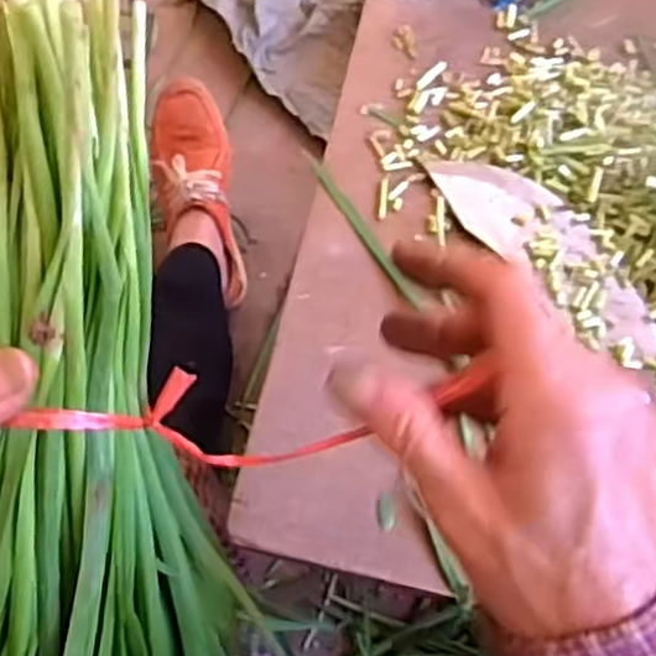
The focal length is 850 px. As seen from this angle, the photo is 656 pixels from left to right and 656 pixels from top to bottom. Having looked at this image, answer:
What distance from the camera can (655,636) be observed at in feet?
0.81

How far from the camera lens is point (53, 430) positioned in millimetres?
264

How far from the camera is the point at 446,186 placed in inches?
23.13

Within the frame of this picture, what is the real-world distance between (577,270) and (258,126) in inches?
24.75

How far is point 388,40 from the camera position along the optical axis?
0.66 m

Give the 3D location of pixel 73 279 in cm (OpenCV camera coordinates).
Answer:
(-7.5, -1.4, 24.6)

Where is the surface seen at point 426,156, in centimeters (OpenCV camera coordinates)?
(5.9, -10.8, 60.3)

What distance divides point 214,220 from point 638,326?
1.553 ft

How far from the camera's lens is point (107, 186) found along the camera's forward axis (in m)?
0.25

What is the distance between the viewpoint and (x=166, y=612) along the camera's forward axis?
300 millimetres

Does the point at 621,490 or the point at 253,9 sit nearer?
the point at 621,490

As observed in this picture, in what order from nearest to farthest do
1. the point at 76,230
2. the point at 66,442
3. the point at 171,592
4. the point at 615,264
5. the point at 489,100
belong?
1. the point at 76,230
2. the point at 66,442
3. the point at 171,592
4. the point at 615,264
5. the point at 489,100

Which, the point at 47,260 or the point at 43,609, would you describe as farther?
the point at 43,609

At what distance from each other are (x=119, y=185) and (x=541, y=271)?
0.35 meters

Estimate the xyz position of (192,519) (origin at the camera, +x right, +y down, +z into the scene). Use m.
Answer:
(-0.051, 0.072, 0.309)

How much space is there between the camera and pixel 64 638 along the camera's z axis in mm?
272

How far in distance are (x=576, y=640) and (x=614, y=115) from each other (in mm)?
447

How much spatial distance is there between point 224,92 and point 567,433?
0.94 meters

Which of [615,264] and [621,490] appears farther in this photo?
[615,264]

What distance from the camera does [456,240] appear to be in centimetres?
57.8

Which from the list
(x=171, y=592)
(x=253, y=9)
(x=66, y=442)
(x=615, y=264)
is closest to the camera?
(x=66, y=442)

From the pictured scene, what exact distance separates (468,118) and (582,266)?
13.8cm

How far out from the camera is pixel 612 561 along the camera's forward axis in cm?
25.1
